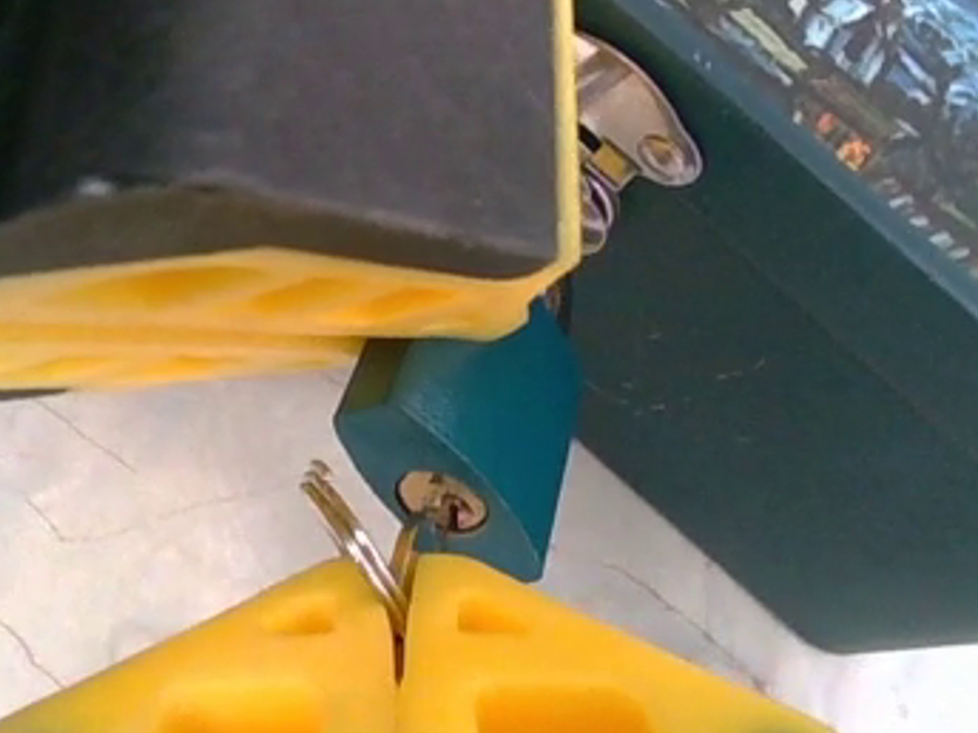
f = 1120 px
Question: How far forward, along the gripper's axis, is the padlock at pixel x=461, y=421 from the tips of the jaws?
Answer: 0.9 centimetres forward.

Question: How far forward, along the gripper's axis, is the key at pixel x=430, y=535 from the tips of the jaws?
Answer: 0.9 centimetres forward.

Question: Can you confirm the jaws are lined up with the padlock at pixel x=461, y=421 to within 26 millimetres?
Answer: Yes.

